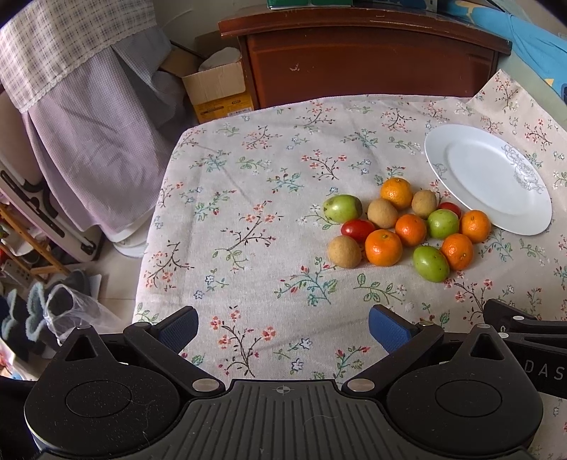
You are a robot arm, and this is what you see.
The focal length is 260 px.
depth order the wooden cabinet seen at (369, 60) vs the spot at pixel (181, 133) - farther = The spot at pixel (181, 133).
farther from viewpoint the cardboard box seen at (220, 88) vs the white plate seen at (461, 198) = The cardboard box.
depth at the spot at pixel (490, 252) = 0.211 meters.
the spot at pixel (326, 254) camera range = 0.236 meters.
